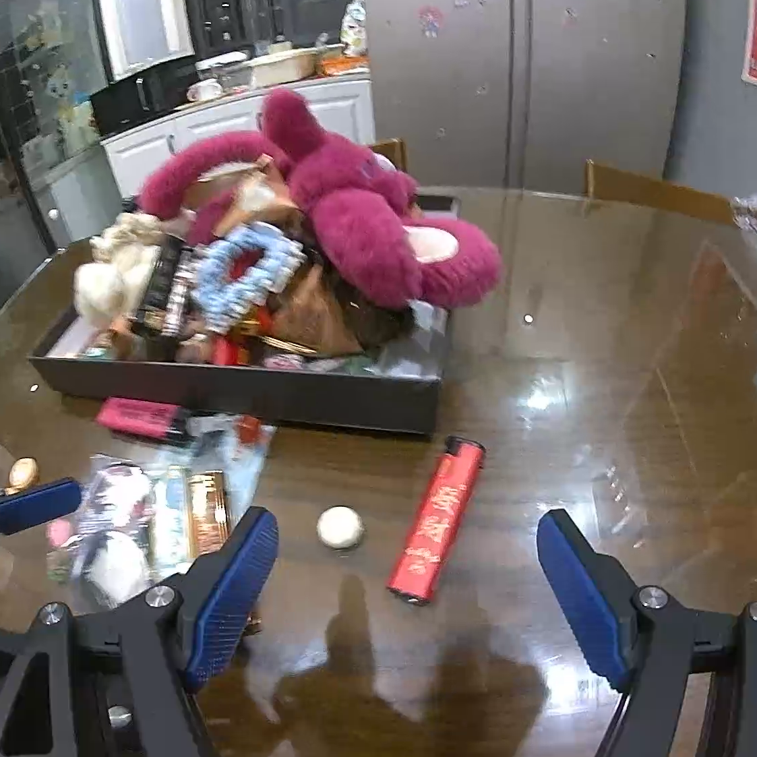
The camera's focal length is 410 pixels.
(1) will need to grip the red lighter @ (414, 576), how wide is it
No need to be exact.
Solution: 18 millimetres
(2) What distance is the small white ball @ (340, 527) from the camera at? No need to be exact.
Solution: 174 millimetres
